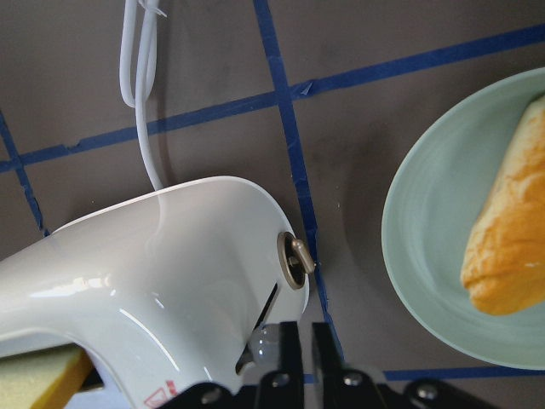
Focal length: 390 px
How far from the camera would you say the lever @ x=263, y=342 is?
17.3 centimeters from the camera.
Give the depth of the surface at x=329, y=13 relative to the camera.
The depth is 25.1 centimeters.
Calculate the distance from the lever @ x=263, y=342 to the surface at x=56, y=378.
The distance is about 9.6 centimeters.
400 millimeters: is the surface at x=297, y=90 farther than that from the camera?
no
